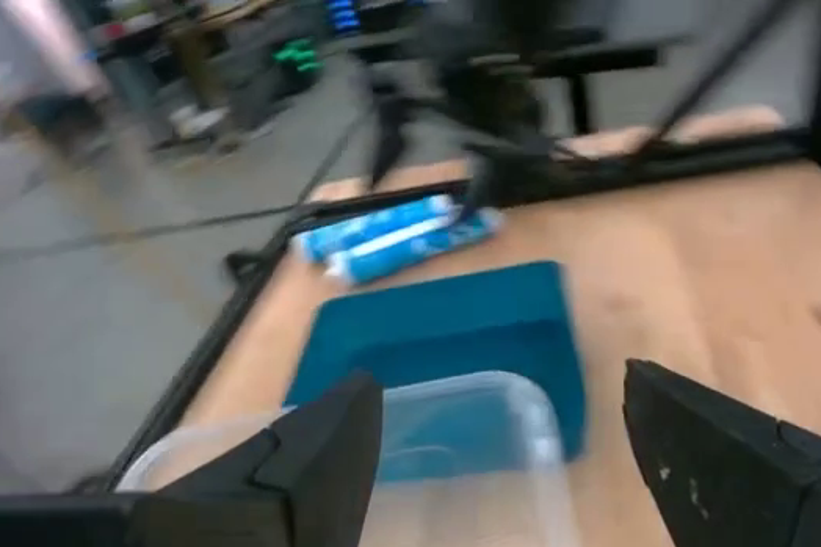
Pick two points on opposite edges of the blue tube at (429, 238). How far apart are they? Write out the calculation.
Actual span ≈ 23.8 cm
Opposite edges: (331, 275), (500, 213)
Span in pixels = sqrt((500 - 331)^2 + (275 - 213)^2) = 180 px
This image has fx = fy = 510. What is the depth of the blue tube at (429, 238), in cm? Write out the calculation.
Depth = focal length * actual span / span in pixels = 510 * 23.8 / 180 = 67.4 cm
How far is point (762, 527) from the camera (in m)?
0.07
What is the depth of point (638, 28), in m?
0.92
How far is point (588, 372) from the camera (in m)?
0.46
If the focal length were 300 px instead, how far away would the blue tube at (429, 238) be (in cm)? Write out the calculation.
Depth = focal length * actual span / span in pixels = 300 * 23.8 / 180 = 39.7 cm
